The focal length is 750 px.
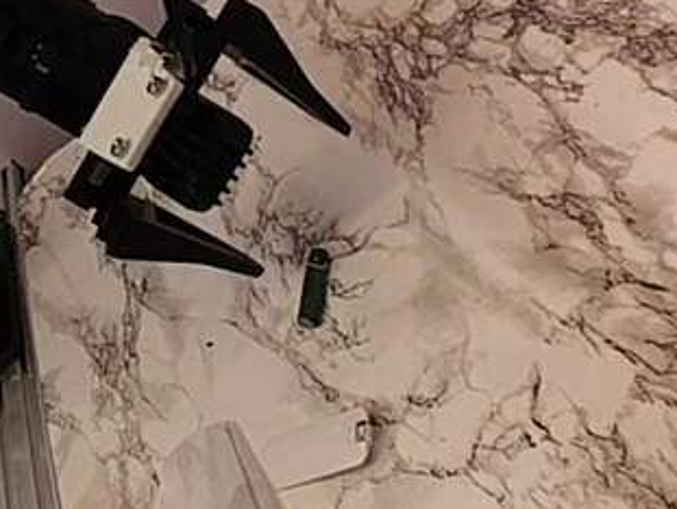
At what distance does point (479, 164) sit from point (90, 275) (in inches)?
11.87

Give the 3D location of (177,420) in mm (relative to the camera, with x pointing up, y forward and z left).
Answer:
(-90, 389, 84)

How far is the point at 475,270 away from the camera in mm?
334

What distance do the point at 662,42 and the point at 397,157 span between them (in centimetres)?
15.3

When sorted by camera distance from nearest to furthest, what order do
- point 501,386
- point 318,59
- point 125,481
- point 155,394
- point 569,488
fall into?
point 569,488
point 501,386
point 125,481
point 155,394
point 318,59

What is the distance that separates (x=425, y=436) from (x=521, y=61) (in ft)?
0.66

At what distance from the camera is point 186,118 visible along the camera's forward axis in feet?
0.81

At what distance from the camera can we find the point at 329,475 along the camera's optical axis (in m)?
0.32

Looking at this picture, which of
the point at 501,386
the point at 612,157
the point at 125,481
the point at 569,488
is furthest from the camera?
the point at 125,481

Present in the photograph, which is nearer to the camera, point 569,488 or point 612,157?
point 569,488

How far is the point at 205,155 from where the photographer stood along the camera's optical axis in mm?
250

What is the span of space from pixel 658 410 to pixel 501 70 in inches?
8.15

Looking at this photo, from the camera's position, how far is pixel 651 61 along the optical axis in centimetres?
33.0

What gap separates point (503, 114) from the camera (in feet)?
1.22

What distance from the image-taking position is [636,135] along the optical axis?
31.7 cm

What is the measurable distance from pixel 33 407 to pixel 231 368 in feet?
0.58

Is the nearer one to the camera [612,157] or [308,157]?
[612,157]

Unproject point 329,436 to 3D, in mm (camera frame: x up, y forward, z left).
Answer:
(-79, 325, 2)

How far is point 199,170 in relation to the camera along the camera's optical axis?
0.825ft

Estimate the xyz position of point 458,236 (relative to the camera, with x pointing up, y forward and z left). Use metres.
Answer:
(0.008, 0.349, -0.056)

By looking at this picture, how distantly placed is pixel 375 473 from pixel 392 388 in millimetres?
38

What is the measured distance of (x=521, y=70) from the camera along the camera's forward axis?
1.249ft
